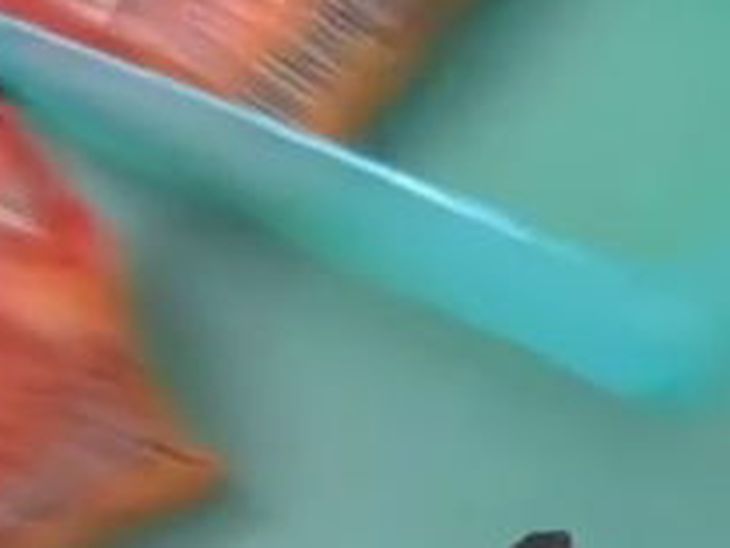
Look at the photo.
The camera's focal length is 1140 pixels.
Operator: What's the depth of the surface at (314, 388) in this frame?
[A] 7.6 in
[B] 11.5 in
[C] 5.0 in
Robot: [B]
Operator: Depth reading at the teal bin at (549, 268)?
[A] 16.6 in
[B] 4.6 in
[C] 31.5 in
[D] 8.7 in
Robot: [D]
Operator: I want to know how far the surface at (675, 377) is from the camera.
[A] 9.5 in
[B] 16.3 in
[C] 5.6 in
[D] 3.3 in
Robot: [A]
